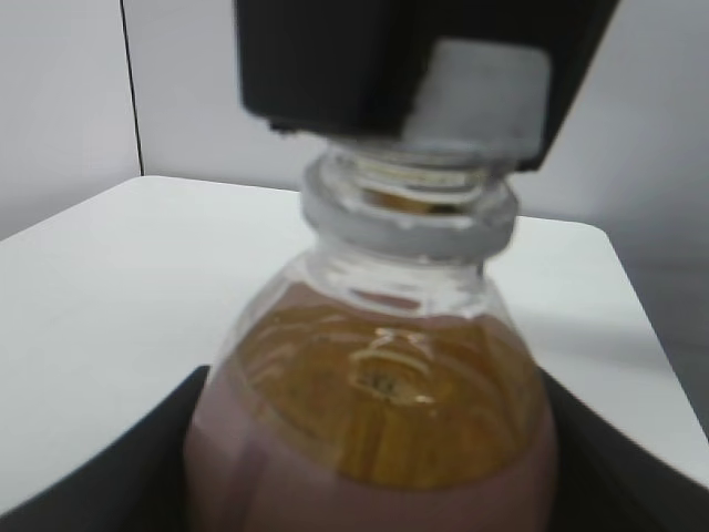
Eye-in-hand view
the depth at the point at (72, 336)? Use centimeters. Around 39.9cm.
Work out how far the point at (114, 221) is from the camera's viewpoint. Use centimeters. Around 59.5cm.
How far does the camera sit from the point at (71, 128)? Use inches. Around 25.8in.
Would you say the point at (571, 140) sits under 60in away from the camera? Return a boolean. True
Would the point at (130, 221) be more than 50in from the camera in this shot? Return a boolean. False
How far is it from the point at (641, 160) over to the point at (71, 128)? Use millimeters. Around 664mm.
